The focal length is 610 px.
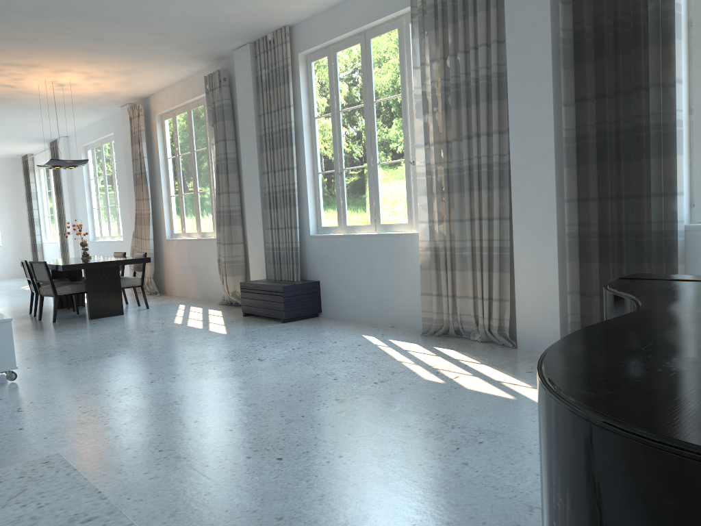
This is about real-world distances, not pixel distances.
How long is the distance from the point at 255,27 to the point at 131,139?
4.32 m

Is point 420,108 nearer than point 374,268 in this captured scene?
Yes

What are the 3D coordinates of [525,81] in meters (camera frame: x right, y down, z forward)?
(1.28, -1.38, 4.43)

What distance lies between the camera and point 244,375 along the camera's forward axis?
440 cm

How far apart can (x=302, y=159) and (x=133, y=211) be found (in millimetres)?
4918

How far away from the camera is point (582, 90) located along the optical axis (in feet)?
13.4

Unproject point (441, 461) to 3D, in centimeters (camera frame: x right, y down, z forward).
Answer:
(40, 84, 268)

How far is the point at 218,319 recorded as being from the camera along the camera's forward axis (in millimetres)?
7092

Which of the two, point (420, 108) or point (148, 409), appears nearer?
point (148, 409)

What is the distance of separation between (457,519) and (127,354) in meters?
4.01

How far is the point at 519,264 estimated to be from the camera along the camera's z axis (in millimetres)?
4624

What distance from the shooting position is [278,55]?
6797 mm

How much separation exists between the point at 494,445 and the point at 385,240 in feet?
10.8

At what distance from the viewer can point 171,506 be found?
2.41 meters

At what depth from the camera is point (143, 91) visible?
9.43m

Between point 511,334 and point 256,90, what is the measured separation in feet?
14.2

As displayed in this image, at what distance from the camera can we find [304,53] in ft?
21.9

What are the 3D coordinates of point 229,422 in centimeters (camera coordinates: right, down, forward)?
(-67, 85, 337)

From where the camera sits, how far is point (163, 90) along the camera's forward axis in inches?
370

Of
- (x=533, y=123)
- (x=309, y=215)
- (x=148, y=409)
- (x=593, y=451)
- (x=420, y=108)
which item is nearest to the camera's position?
(x=593, y=451)

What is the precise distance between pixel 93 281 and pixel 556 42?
20.0 ft

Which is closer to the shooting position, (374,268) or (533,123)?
(533,123)

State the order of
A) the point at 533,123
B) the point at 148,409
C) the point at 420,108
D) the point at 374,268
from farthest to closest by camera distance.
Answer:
the point at 374,268
the point at 420,108
the point at 533,123
the point at 148,409
